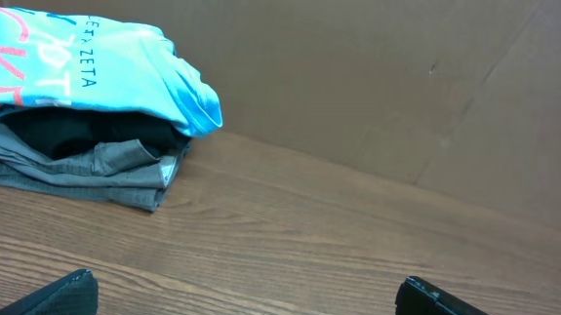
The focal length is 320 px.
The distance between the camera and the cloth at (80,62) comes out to fourteen inches.
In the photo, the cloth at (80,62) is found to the left of the gripper.
